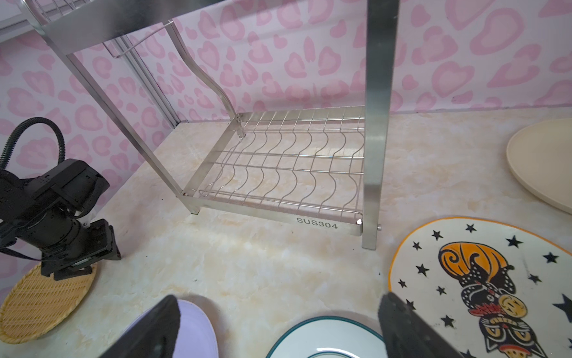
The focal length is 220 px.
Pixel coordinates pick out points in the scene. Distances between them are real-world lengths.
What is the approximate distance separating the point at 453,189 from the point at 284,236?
30.3cm

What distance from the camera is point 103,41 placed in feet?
0.748

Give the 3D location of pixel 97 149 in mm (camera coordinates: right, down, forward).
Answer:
(-595, -86, 659)

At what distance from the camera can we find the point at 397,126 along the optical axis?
1.704ft

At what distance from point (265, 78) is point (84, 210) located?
1.680ft

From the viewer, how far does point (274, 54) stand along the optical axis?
0.580 meters

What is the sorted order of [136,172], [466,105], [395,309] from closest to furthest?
1. [395,309]
2. [466,105]
3. [136,172]

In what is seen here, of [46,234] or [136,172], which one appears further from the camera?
[136,172]

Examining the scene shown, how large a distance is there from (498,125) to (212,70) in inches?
28.35

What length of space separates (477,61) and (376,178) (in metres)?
0.423

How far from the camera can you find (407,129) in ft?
1.662

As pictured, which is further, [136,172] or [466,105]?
[136,172]

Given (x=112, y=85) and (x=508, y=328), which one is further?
(x=112, y=85)

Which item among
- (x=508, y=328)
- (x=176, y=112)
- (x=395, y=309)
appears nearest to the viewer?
(x=395, y=309)

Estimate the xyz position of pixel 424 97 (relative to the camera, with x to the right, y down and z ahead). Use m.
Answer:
(0.330, -0.181, 0.538)

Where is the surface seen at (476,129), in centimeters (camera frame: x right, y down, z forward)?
(38.4, -9.3, 45.8)

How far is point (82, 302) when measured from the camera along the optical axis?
0.419 meters

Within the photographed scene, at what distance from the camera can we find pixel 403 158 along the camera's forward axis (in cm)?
45.4

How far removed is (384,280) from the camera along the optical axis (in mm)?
320

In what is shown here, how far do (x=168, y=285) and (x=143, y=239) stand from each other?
0.153 metres

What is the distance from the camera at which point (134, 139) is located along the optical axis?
35.9cm

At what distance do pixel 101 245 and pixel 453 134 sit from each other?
2.351ft

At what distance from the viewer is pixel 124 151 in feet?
2.403
